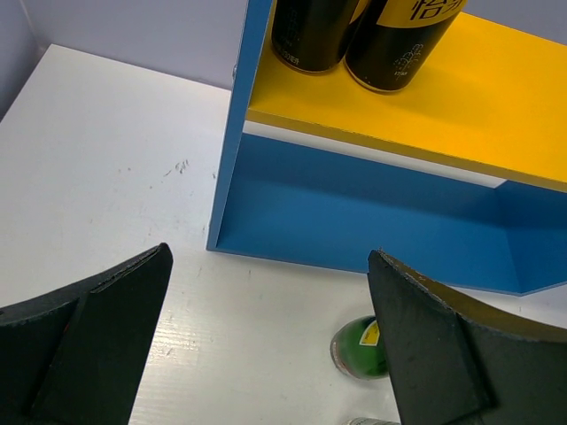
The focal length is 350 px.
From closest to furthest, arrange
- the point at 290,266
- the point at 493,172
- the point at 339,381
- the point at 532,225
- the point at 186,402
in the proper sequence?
the point at 493,172
the point at 186,402
the point at 339,381
the point at 290,266
the point at 532,225

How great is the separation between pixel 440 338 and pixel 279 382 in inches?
14.79

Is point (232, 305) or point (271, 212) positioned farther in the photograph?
point (271, 212)

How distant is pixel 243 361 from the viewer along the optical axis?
0.41 meters

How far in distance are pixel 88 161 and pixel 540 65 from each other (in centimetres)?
54.8

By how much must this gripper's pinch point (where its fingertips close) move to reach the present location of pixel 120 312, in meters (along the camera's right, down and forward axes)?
(-0.043, 0.012, -0.045)

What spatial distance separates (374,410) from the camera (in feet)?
1.40

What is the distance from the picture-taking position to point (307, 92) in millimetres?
248

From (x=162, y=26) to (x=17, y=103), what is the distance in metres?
0.23

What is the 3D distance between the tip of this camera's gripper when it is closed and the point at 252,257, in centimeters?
32.6

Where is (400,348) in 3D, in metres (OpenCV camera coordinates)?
(0.037, 0.042, 0.108)

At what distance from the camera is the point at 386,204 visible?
1.819 ft

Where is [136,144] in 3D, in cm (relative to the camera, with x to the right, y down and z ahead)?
(-21.1, -10.2, 50.2)

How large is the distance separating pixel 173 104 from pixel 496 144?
458 millimetres

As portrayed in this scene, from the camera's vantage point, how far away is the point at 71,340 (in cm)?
8.1

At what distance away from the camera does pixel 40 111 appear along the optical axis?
1.598 feet

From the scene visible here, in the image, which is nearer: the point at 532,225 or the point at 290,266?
the point at 290,266

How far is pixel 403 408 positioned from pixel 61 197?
473mm

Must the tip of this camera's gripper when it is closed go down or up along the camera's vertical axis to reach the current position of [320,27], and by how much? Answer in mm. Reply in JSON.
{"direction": "up", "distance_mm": 137}

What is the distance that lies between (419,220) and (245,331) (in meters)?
0.33

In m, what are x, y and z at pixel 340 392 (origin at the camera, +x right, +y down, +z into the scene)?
(0.072, 0.220, 0.425)

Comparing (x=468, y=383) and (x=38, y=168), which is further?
(x=38, y=168)

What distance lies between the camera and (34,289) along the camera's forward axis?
0.39 m

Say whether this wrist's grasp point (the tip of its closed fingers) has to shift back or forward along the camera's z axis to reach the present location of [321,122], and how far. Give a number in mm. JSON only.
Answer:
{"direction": "forward", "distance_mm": 90}

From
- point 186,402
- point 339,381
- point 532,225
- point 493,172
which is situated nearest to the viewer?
point 493,172

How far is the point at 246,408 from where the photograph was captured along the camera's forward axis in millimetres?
392

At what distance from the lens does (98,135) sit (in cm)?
49.4
